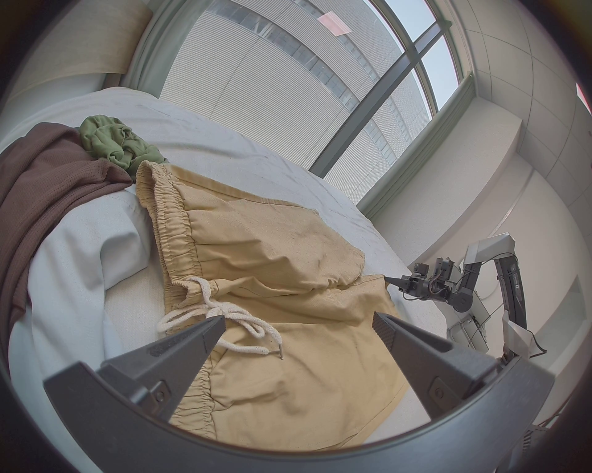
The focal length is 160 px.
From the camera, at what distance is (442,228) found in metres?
1.420

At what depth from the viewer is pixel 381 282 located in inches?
14.05

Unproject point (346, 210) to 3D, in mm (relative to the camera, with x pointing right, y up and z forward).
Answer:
(301, 155, 921)

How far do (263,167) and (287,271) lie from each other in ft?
1.636

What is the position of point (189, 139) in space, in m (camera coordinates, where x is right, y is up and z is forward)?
(-0.305, 0.280, 0.360)

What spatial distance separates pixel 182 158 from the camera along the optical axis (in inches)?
11.14

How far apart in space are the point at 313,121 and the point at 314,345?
1407mm

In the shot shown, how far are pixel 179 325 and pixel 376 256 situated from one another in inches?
26.36

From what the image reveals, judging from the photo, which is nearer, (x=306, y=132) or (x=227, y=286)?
(x=227, y=286)

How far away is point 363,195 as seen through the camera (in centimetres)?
181.3

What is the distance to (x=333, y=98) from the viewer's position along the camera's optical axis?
1.003 metres

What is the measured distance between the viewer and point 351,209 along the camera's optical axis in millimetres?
1111

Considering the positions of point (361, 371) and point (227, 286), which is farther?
point (361, 371)

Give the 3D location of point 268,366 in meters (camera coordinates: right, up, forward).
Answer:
(-0.026, -0.123, 0.124)

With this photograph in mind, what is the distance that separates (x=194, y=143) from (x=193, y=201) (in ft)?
1.176

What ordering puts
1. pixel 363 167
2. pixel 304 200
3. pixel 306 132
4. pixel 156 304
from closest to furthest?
pixel 156 304, pixel 304 200, pixel 306 132, pixel 363 167

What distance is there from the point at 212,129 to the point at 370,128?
1.353 meters

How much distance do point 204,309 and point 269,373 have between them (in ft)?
0.277

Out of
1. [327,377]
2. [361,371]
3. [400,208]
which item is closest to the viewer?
[327,377]

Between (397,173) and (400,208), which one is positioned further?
(400,208)

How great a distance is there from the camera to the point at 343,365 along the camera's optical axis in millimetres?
172

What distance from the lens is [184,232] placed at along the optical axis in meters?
0.124

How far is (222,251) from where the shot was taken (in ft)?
0.459
